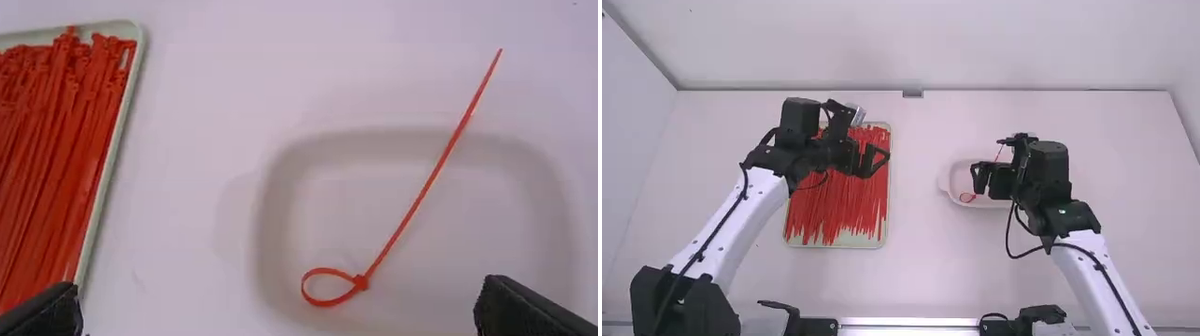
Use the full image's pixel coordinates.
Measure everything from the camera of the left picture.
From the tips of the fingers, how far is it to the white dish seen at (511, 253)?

21.6 cm

